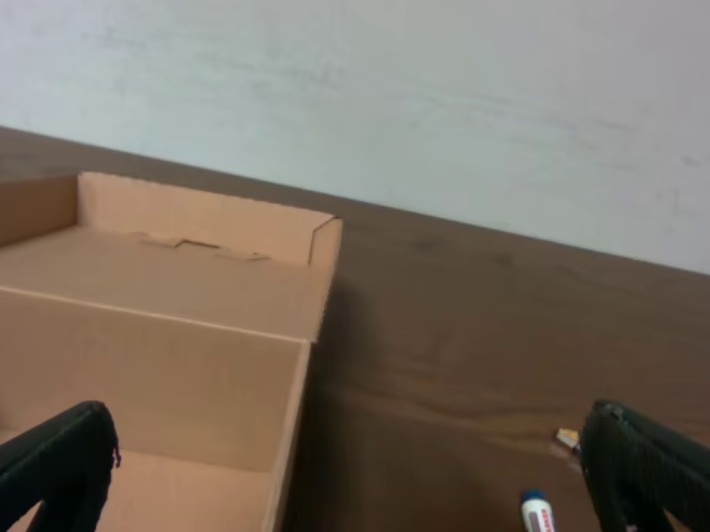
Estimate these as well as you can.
Prompt: Starting from the current fingertip position, how should the arm move in the gripper frame to reach the marker at 534,507?
Response: Right: 4.1 inches, down: 6.3 inches and forward: 4.4 inches

